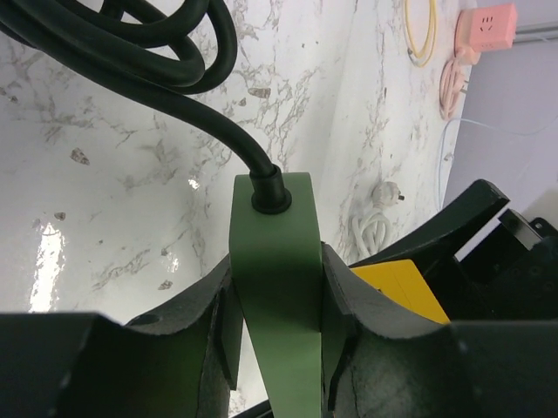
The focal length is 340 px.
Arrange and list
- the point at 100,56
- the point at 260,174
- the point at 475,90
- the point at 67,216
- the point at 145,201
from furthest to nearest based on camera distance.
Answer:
the point at 475,90 > the point at 145,201 > the point at 67,216 > the point at 260,174 > the point at 100,56

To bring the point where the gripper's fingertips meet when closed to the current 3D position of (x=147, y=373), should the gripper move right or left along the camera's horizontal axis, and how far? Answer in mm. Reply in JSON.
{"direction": "left", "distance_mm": 19}

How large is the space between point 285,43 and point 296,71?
0.027 meters

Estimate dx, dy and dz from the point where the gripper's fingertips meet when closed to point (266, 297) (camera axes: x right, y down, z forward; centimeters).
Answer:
(-0.4, 1.0, -3.6)

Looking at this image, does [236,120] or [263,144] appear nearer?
[236,120]

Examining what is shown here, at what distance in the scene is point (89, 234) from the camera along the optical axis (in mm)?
197

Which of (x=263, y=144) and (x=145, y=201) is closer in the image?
(x=145, y=201)

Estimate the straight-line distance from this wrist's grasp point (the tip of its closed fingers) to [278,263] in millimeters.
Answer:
46

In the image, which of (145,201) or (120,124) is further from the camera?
(145,201)

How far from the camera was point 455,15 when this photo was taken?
0.618m

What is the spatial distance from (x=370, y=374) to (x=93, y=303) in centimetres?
19.9

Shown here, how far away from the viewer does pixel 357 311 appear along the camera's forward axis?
0.079m

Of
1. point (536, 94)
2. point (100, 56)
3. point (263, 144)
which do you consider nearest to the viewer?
point (100, 56)

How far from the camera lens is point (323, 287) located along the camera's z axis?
0.114 meters

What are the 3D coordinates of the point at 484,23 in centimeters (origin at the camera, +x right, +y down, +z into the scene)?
(35.2, -32.8, 59.5)

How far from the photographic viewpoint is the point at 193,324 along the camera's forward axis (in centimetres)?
6.6

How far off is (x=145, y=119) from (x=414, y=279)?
185 millimetres

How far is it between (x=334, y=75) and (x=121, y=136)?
237mm

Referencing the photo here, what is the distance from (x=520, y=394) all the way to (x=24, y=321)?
47 mm

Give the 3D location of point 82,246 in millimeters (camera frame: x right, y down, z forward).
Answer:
(-116, 21, 195)

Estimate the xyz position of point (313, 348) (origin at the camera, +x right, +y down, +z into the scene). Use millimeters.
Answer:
(12, 57, 139)

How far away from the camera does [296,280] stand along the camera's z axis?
108 mm

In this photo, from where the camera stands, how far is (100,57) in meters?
0.076

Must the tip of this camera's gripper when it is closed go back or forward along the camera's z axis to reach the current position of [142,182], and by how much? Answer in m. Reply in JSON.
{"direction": "forward", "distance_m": 0.067}

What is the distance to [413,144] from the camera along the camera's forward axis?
565mm

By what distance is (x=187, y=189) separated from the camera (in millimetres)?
244
